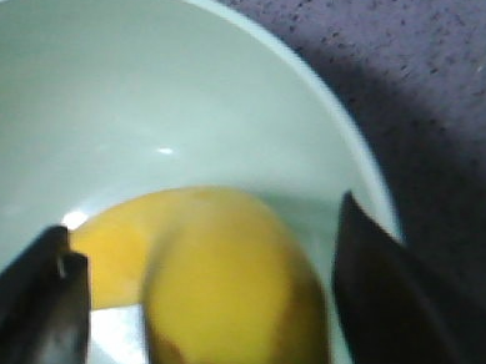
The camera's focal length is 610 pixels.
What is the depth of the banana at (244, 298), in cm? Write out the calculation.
Physical size ≈ 3.5 cm
Opposite edges: (145, 332), (316, 275)
Size in pixels = √((316 - 145)² + (332 - 275)²) = 180 px
Depth = focal length × physical size / size in pixels = 610 × 3.5 / 180 = 11.9 cm
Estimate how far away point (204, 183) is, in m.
0.247
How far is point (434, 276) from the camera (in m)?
0.090
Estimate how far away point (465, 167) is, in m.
0.238
